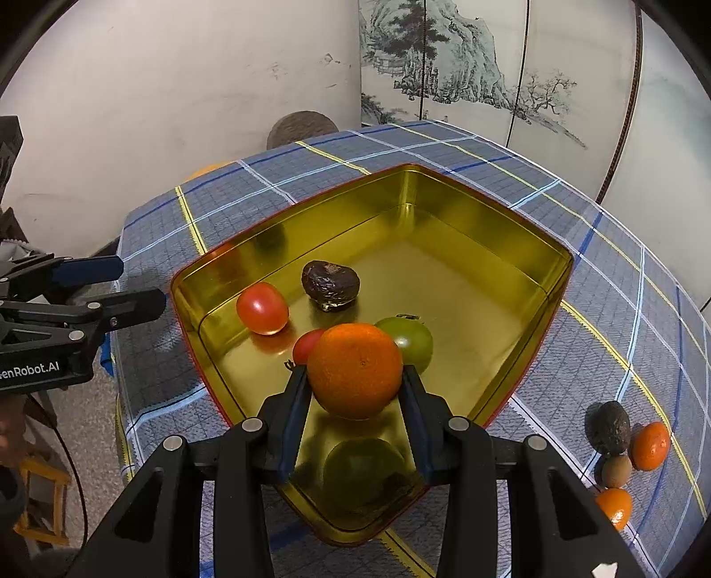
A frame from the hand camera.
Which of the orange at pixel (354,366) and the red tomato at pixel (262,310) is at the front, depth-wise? The orange
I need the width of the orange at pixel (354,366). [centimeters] Approx. 3.7 cm
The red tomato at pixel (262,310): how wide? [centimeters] Approx. 3.0 cm
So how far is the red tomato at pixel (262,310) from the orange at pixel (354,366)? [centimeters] Approx. 8.2 cm
